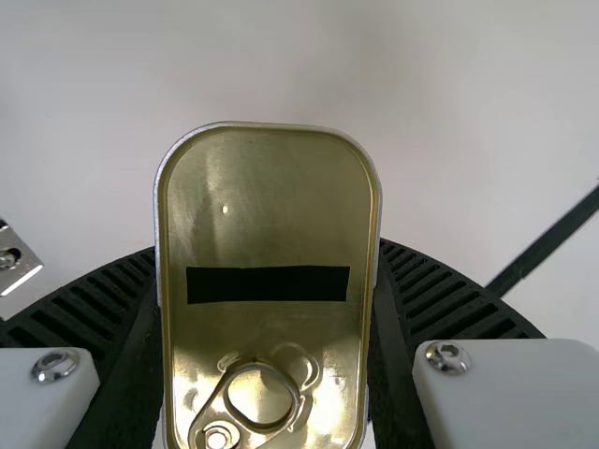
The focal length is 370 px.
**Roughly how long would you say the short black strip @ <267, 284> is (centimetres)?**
~4.1 cm

